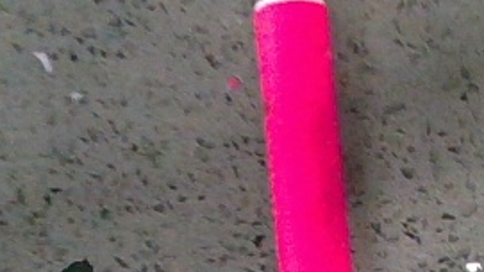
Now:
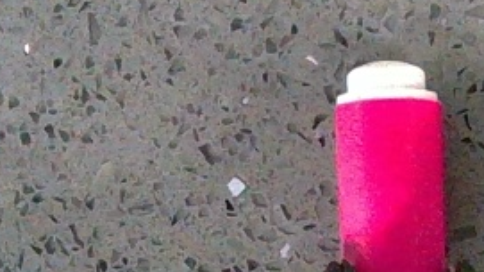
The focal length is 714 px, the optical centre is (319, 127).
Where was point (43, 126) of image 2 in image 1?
[87, 47]
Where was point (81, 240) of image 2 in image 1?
[118, 130]
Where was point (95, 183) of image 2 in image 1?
[128, 87]
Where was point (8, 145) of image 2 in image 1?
[60, 63]
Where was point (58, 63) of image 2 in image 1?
[97, 0]
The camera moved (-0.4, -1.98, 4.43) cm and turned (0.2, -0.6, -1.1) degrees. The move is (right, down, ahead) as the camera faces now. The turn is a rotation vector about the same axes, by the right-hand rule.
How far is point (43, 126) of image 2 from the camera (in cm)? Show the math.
In image 1: (87, 47)
Lens distortion: small
Without the rotation = (87, 47) rotated by (-0.2, 0.6, 1.1) degrees = (97, 45)
Shift in y = 45 − 126 = -81 px
Pixels from centre = 45 − 127 = -82 px
Depth = (focal length × move down − pixels from centre × move ahead) / shift = (714 × (-1.98) − (-82) × 4.43) / (-81) = (-1413.72 − (-363.26)) / (-81) = -1050.46 / (-81) = 13.0 cm
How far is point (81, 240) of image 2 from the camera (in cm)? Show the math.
In image 1: (118, 130)
Lens distortion: small
Without the rotation = (118, 130) rotated by (-0.2, 0.6, 1.1) degrees = (126, 129)
Shift in y = 129 − 240 = -111 px
Pixels from centre = 129 − 127 = 2 px
Depth = (focal length × move down − pixels from centre × move ahead) / shift = (714 × (-1.98) − 2 × 4.43) / (-111) = (-1413.72 − 8.86) / (-111) = -1422.58 / (-111) = 12.8 cm
